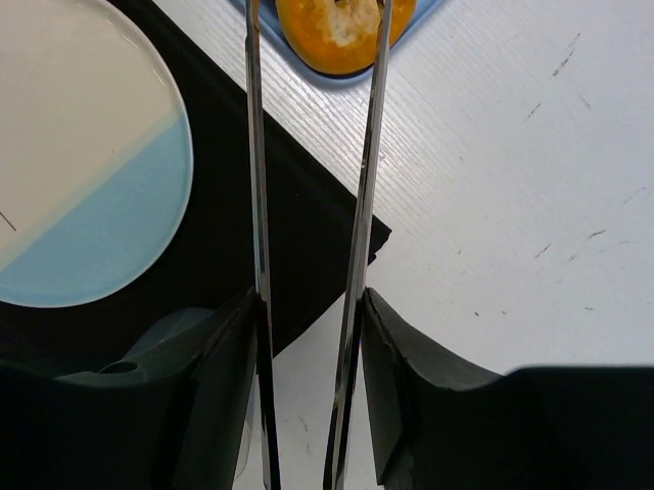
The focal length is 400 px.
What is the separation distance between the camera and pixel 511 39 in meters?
0.275

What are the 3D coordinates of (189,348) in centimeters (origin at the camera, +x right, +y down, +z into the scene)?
(-3.0, 2.2, 8.8)

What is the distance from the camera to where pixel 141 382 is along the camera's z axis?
0.061 m

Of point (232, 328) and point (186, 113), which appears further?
point (186, 113)

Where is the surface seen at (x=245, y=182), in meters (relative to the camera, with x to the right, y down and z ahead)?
(-0.054, -0.046, 0.267)

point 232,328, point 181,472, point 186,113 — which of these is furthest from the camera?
point 186,113

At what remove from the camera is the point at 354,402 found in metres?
0.315

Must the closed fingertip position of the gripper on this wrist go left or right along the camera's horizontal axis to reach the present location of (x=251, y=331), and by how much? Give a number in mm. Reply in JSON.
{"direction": "left", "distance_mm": 18}

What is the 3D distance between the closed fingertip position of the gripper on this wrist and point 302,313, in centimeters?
14.0

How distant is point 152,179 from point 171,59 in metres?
0.076

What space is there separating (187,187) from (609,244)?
12.38 inches

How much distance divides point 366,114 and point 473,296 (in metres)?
0.158

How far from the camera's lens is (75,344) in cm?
28.5

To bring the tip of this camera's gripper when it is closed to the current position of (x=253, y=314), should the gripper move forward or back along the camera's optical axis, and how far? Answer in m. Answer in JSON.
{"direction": "back", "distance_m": 0.020}

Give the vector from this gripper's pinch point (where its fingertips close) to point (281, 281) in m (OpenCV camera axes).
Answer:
(-0.026, 0.004, 0.131)

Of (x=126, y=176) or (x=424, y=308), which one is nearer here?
(x=126, y=176)

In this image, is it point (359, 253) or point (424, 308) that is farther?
point (424, 308)

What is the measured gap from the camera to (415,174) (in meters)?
0.287

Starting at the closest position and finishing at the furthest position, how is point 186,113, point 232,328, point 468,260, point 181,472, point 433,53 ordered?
point 181,472, point 232,328, point 186,113, point 433,53, point 468,260

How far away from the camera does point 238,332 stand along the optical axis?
10.8cm

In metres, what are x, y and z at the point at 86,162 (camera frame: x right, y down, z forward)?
(-0.157, -0.058, 0.259)

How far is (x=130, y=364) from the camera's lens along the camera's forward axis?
0.253 ft

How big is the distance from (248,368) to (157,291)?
0.183 metres

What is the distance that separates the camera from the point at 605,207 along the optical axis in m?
0.301

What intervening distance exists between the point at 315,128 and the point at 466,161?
0.365 feet

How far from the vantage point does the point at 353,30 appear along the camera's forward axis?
0.230m

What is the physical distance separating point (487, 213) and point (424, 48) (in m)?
0.125
